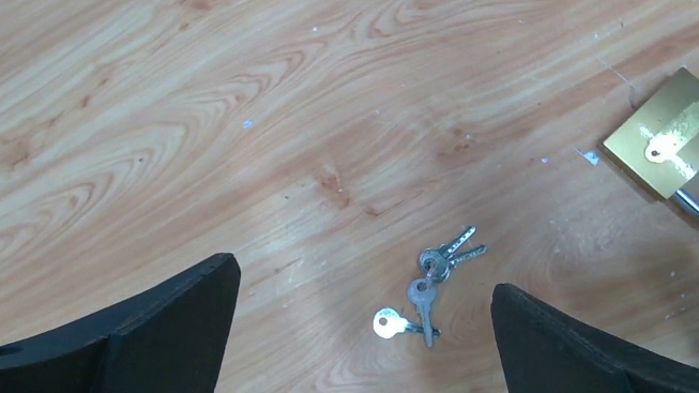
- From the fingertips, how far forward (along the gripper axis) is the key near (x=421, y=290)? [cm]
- 8.2 cm
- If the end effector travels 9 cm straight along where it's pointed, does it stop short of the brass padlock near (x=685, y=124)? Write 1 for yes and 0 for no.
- 1
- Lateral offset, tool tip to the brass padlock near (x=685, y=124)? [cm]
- 19.1 cm right
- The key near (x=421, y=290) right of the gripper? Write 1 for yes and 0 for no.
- 1
